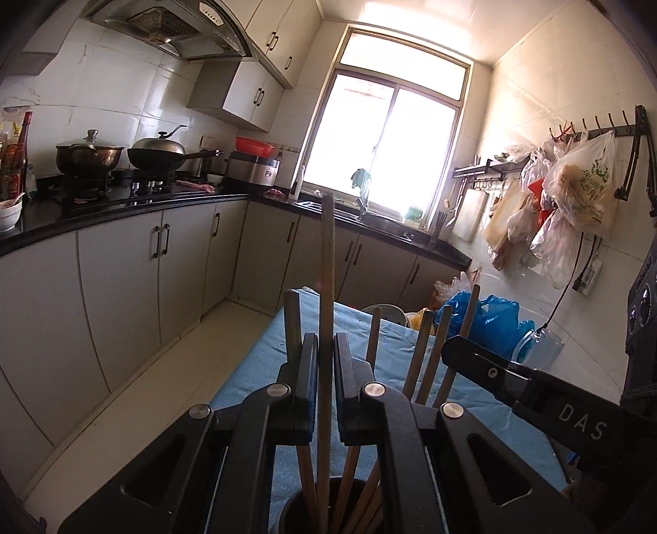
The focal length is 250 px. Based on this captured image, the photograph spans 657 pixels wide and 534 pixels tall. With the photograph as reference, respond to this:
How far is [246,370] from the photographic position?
31.7 centimetres

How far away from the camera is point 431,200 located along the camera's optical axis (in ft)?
6.22

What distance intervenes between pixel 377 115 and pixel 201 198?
162.0 centimetres

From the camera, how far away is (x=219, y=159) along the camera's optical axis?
1737 mm

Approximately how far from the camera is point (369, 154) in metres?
1.91

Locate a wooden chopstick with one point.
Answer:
[327, 263]

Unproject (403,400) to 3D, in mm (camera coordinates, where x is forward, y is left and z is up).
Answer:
(72, -25, -41)

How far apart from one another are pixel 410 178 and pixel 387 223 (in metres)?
0.64

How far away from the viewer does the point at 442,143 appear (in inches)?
69.29

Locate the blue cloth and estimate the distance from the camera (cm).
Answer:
[267,362], 34.8 cm

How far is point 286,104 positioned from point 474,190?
1641 mm

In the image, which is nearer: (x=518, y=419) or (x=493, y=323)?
(x=518, y=419)

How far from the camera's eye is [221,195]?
3.884 ft

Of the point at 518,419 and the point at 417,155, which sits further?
the point at 417,155

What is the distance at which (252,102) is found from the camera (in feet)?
4.61

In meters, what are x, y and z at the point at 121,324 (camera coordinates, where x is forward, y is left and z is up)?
(0.712, 0.779, -0.189)

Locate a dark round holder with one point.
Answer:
(300, 507)

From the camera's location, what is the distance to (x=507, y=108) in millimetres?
1103

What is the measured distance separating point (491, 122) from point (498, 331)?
1.68 m
